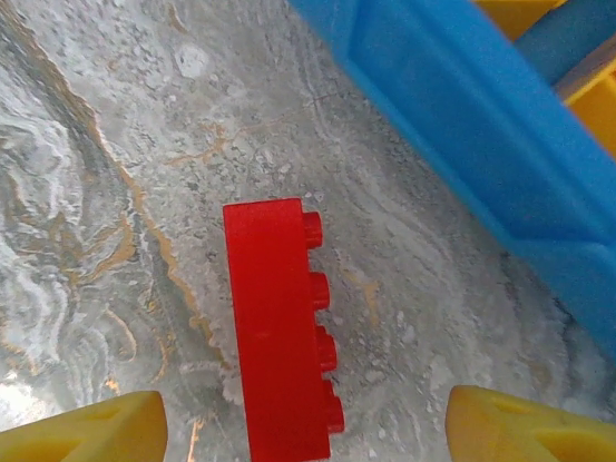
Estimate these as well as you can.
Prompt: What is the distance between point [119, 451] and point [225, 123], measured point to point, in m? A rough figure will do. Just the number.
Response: 0.10

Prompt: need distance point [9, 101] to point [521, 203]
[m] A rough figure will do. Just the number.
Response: 0.15

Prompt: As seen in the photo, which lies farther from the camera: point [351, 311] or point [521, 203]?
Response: point [351, 311]

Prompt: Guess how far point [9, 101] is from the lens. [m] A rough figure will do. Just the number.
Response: 0.13

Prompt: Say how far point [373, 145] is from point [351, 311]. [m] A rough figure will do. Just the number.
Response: 0.05

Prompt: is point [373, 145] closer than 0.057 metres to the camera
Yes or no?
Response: No

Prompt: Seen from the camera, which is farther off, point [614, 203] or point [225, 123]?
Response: point [225, 123]

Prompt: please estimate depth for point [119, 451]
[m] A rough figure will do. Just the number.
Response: 0.07

